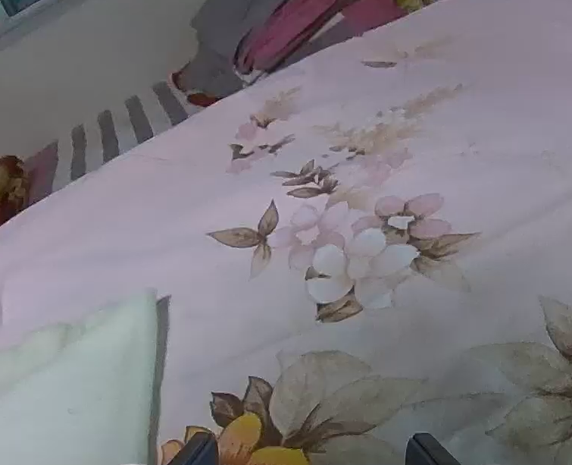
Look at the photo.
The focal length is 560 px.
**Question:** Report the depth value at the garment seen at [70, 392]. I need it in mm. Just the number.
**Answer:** 276

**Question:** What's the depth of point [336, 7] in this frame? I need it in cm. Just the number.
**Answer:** 123.2

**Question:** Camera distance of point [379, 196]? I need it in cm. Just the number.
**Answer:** 32.2

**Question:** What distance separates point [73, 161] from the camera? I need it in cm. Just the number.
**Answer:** 150.0

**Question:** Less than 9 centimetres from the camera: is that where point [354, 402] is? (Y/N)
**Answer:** N

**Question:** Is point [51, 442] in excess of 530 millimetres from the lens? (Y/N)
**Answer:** N

